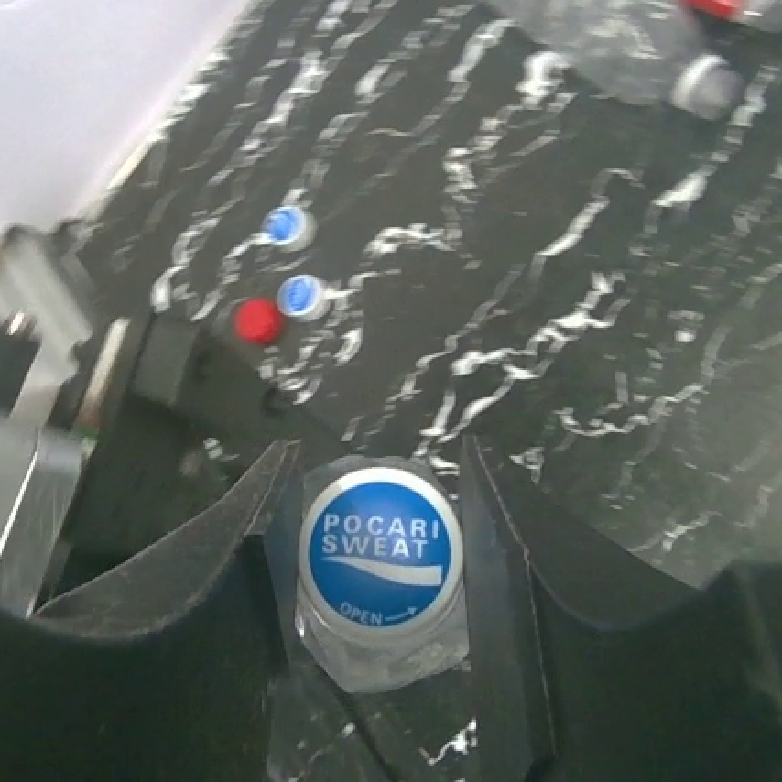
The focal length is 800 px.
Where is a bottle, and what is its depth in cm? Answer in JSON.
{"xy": [585, 4], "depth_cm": 44.4}
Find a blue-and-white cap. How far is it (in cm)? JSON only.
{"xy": [380, 553], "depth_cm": 14.1}
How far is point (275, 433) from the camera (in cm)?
23.0
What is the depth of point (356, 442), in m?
0.53
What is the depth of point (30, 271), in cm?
72.3
